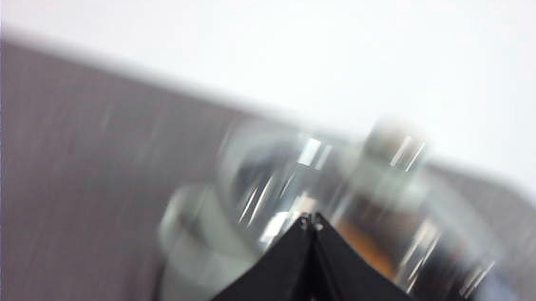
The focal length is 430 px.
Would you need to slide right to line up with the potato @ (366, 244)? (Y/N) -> Y.
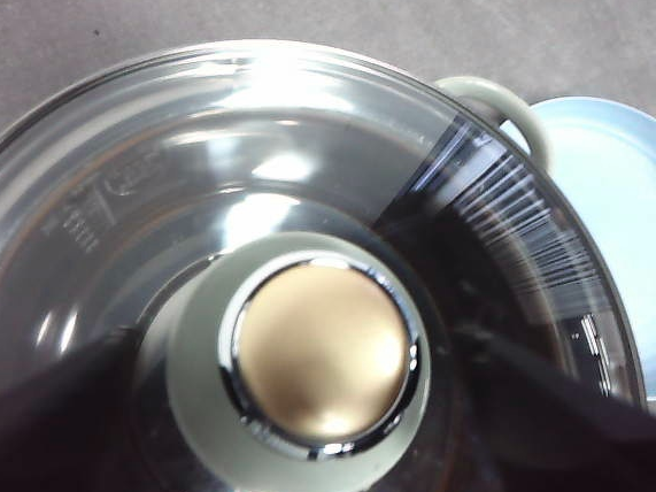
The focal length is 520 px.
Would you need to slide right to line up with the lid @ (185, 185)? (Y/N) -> N.
